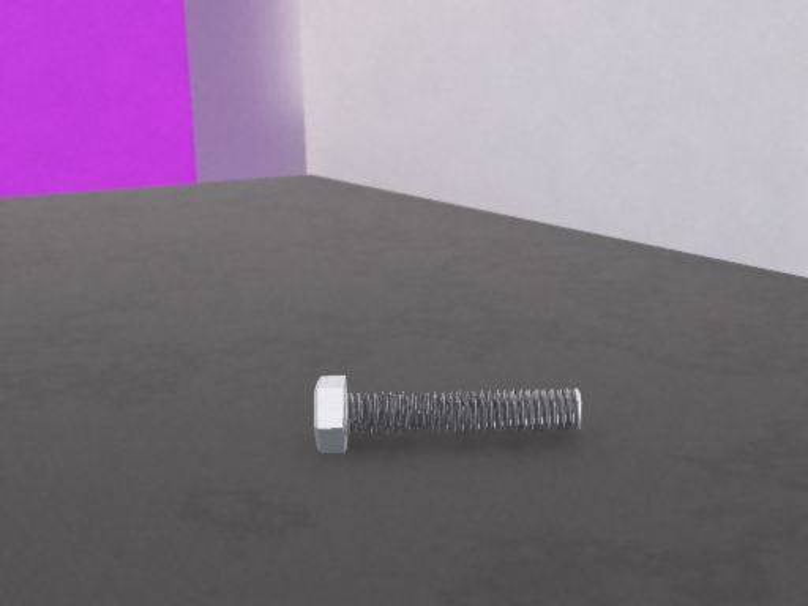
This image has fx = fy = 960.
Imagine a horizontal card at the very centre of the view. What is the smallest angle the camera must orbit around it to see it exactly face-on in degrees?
approx. 77 degrees
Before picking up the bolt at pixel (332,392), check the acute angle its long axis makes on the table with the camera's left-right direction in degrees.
approx. 0 degrees
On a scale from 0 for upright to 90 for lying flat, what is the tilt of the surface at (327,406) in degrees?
approx. 30 degrees
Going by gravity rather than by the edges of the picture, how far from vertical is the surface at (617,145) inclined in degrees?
approx. 0 degrees
